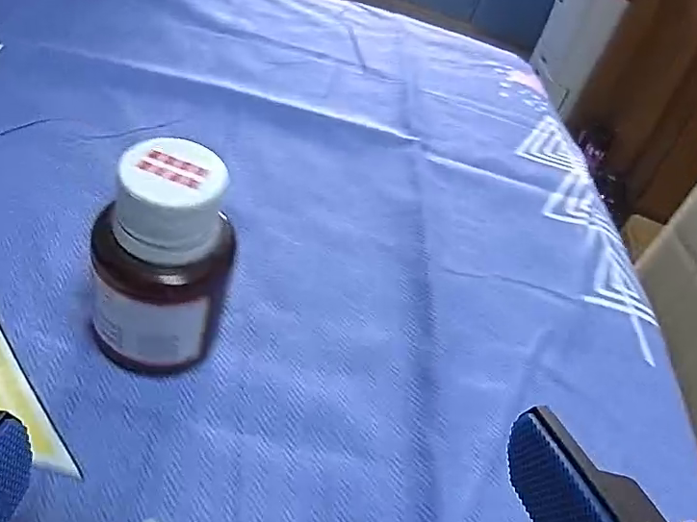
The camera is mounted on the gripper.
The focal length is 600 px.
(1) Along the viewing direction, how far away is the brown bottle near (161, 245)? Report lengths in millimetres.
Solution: It's 157 millimetres away.
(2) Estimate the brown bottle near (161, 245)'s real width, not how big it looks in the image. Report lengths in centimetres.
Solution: I'd estimate 4.1 centimetres.
